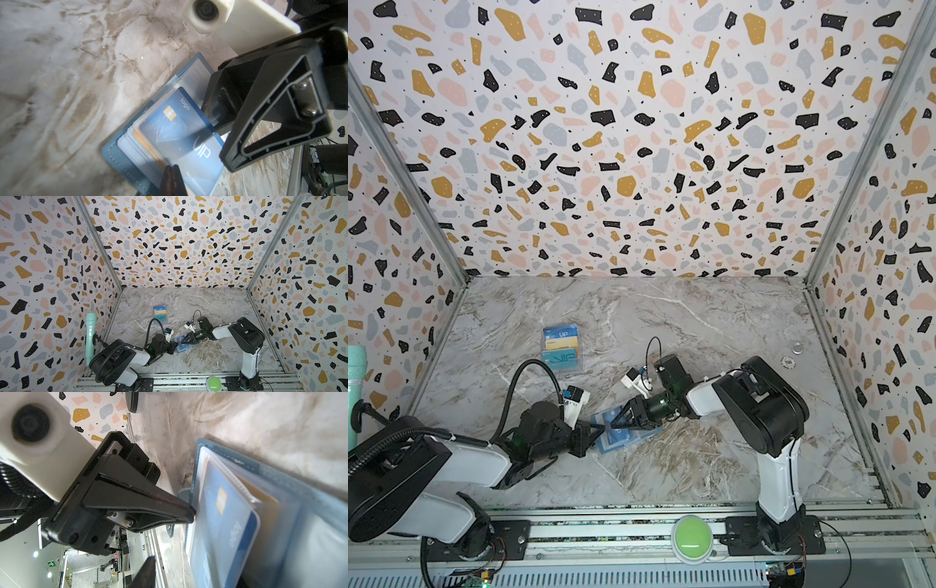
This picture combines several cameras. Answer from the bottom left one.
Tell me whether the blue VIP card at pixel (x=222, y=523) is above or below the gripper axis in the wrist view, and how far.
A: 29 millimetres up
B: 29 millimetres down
A
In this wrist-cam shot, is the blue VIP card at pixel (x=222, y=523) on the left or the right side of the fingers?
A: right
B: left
A
